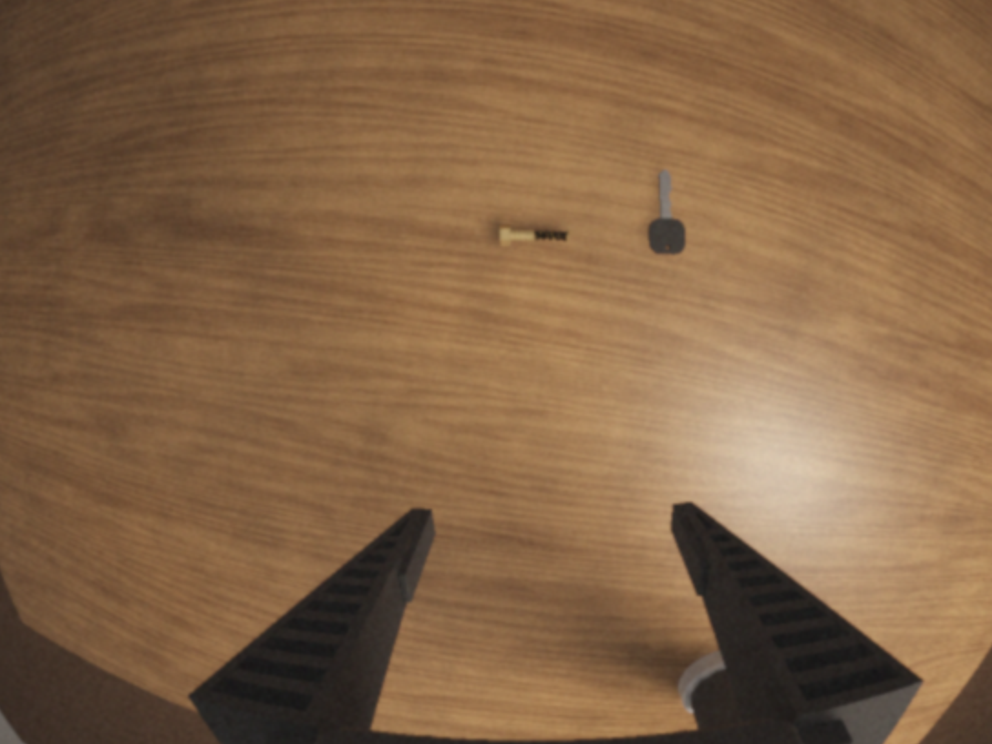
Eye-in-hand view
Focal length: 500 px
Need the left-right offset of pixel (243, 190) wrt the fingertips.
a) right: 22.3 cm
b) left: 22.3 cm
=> b
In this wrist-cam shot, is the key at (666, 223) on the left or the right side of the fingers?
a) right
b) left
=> a
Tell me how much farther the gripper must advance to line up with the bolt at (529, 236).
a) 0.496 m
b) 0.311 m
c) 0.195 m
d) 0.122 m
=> c
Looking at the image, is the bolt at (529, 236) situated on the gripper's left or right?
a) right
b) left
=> b
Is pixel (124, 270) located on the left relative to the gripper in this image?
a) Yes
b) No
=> a
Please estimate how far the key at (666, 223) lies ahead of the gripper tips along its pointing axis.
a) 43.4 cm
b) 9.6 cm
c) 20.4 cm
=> c
